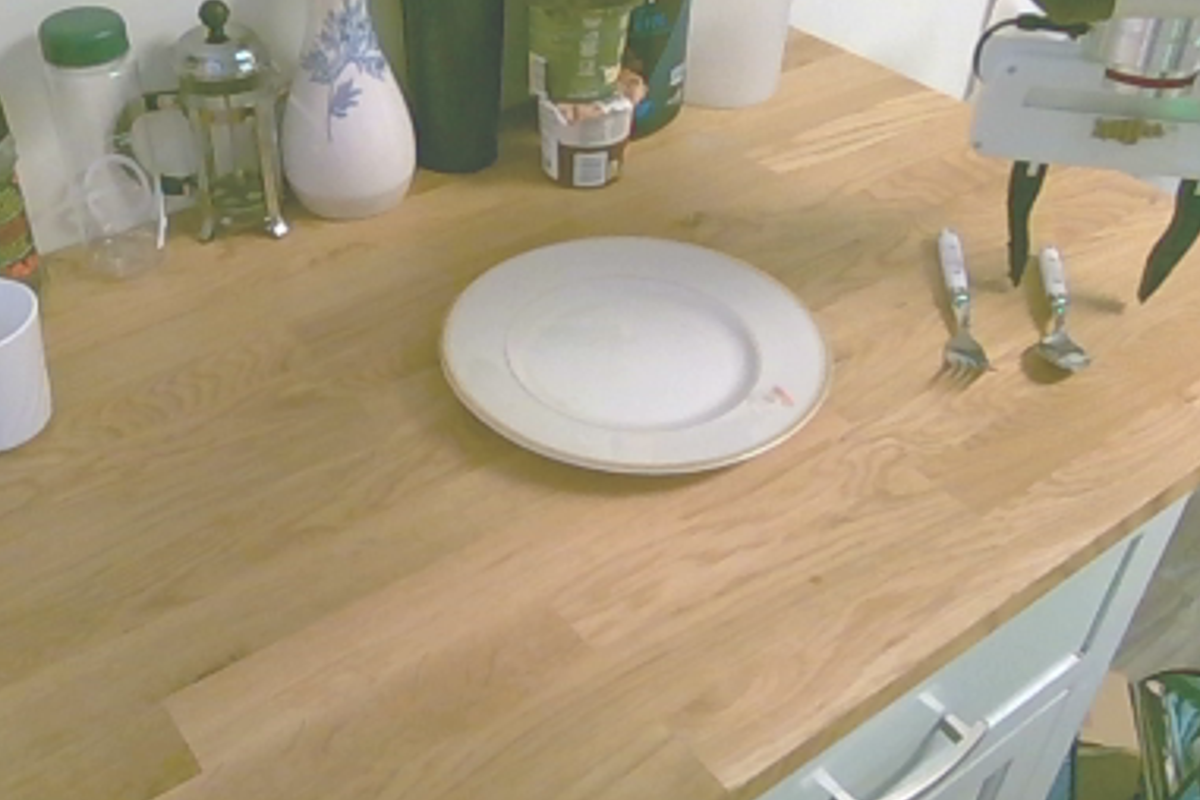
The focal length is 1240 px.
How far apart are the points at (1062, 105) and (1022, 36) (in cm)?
5.3
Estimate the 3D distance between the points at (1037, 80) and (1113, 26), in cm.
5.8
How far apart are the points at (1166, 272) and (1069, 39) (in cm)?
18.1
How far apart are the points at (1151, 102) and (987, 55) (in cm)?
10.5
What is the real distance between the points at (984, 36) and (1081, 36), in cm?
5.9
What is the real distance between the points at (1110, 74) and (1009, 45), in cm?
6.4
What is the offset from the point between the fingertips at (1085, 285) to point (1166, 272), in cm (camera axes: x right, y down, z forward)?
3.9, -0.7, -3.4
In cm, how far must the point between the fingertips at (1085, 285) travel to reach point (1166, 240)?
6.2
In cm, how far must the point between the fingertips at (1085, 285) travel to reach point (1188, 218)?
8.2
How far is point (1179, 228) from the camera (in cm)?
83.9
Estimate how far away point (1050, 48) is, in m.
0.809
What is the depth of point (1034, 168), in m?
0.851
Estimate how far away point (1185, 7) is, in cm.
66.9
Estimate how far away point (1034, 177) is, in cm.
85.4
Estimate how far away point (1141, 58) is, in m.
0.766
